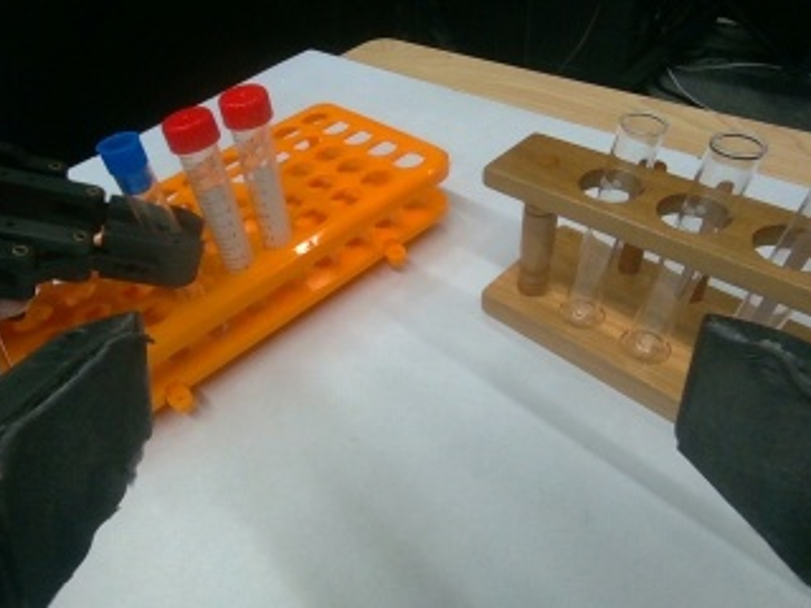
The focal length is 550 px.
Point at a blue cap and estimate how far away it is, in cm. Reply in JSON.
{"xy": [120, 148], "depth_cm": 20.0}
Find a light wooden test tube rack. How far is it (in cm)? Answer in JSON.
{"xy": [546, 171], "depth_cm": 21.3}
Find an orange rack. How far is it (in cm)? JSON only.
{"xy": [363, 171], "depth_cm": 30.5}
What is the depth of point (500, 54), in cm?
149.6
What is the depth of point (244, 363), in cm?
28.3
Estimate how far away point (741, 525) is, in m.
0.191
